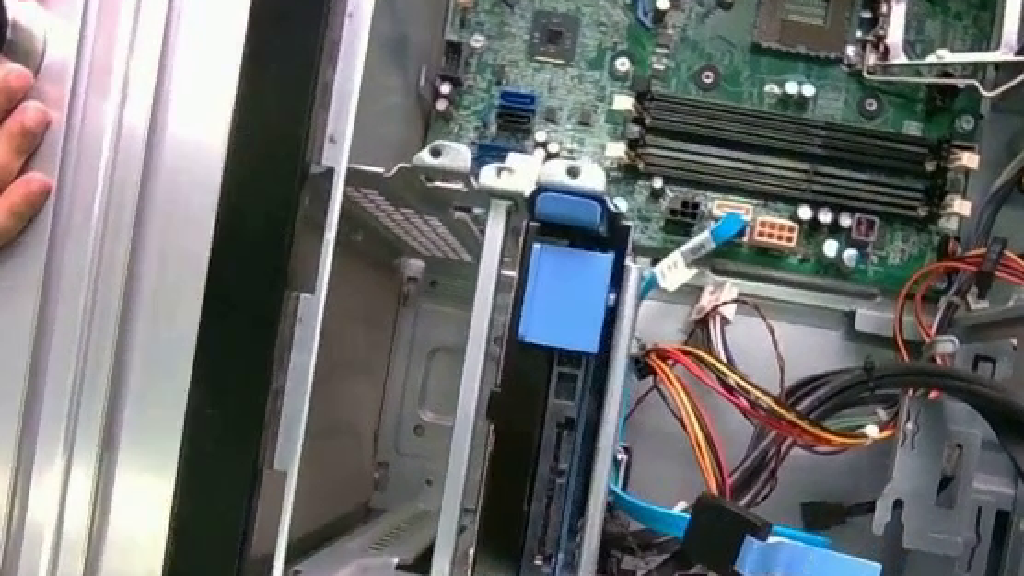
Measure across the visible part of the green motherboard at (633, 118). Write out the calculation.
Real span: about 24.7 cm
Opposite edges: (433, 118), (980, 118)
Apparent span = 980 - 433 = 547 px
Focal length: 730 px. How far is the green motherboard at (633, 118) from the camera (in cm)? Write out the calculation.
Distance = focal length * real span / apparent span = 730 * 24.7 / 547 = 33.0 cm
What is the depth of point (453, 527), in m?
0.193
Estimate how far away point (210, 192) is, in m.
0.348
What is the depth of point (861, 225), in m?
0.324
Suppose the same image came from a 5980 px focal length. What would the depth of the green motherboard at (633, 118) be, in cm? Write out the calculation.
Distance = focal length * real span / apparent span = 5980 * 24.7 / 547 = 270.0 cm
